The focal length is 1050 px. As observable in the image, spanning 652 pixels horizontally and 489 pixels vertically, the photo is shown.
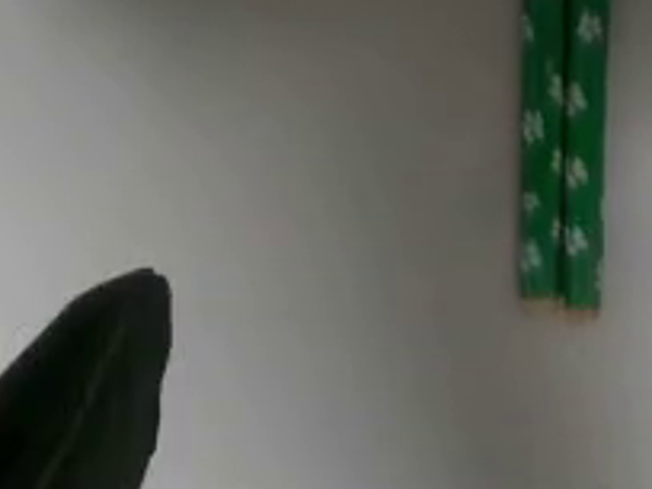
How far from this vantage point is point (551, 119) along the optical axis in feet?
0.550

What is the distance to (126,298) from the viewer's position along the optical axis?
0.116 m

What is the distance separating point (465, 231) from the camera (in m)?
0.177

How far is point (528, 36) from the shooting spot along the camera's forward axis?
16.3cm

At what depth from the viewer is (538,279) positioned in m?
0.177

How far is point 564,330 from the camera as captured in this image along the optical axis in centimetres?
18.1

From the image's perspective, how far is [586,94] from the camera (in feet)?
0.541

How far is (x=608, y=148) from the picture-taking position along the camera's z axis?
0.551 ft

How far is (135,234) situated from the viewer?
0.187 metres
